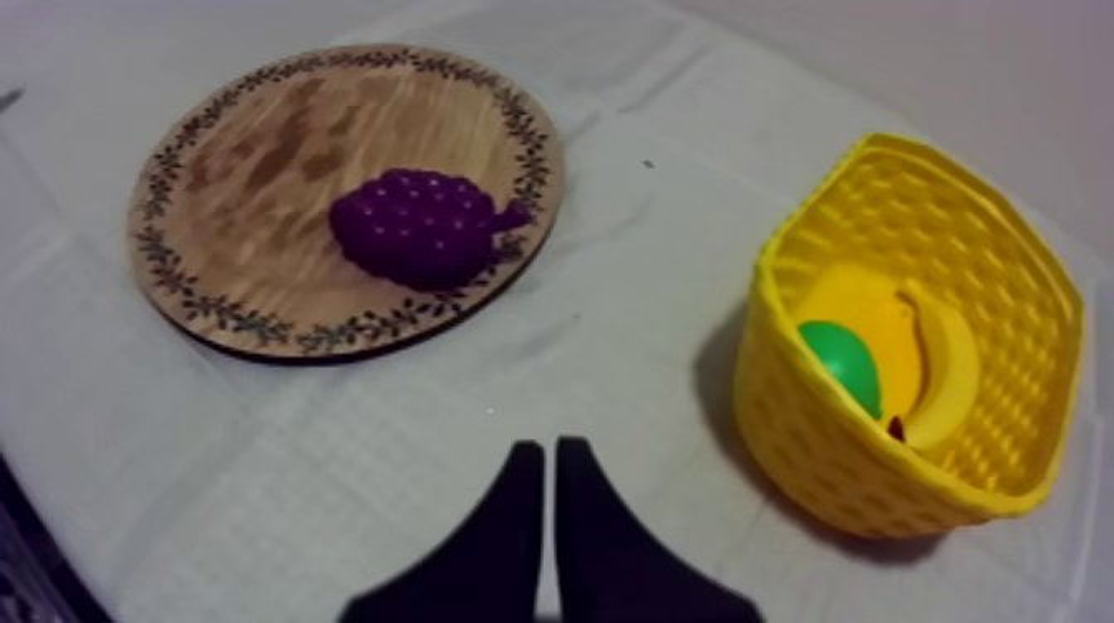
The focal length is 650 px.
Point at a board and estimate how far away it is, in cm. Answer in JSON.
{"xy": [249, 164], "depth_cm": 39.7}
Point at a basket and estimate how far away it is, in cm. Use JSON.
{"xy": [811, 441], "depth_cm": 25.9}
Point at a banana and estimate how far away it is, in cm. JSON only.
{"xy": [949, 357], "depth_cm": 34.7}
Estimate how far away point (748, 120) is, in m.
0.494
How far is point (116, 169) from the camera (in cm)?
37.8
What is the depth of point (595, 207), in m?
0.410
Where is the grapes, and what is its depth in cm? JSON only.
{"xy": [416, 226], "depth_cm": 31.9}
